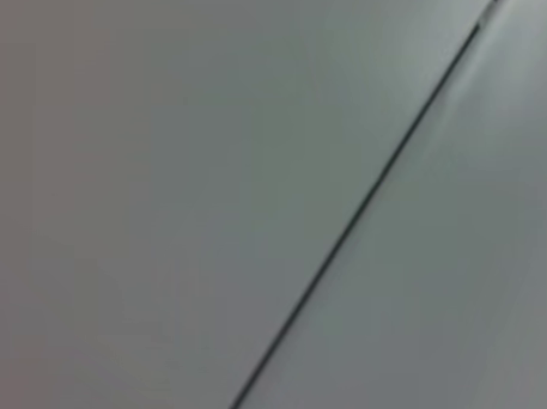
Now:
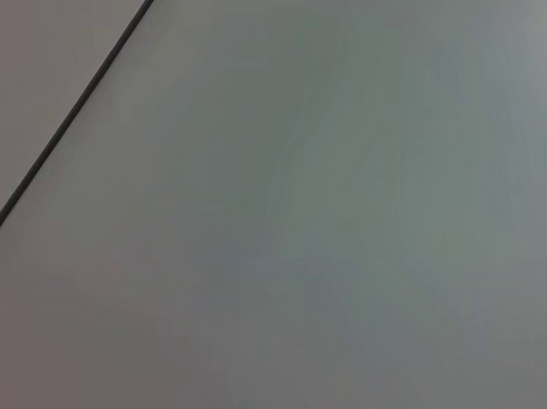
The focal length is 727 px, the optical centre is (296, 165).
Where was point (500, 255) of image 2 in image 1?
out of view
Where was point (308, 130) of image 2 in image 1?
[492, 365]
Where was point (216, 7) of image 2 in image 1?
[397, 246]
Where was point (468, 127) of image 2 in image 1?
out of view
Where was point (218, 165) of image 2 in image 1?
[405, 400]
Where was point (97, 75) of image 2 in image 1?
[294, 312]
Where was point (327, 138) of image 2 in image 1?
[512, 372]
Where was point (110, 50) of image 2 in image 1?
[306, 289]
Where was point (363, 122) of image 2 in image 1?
out of view
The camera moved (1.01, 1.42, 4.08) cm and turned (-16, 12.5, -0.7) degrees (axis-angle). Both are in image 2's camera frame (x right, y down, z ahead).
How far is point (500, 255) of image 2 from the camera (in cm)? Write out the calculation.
Same point in image 1: out of view, so can't triangulate
Estimated depth ~ 51.7 cm
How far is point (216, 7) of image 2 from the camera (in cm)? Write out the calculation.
Same point in image 1: (397, 246)
Lens distortion: small
With the camera's turn undone = (397, 246) rotated by (16, -12.5, 0.7) degrees = (237, 41)
Disparity in y = 41 - 7 = 34 px
Pixels from centre = 41 - 165 = -124 px
Depth = (focal length * move down - pixels from centre * move ahead) / disparity = (727 * 1.42 - (-124) * 4.08) / 34 = (1032.34 - (-505.92)) / 34 = 1538.26 / 34 = 45.2 cm
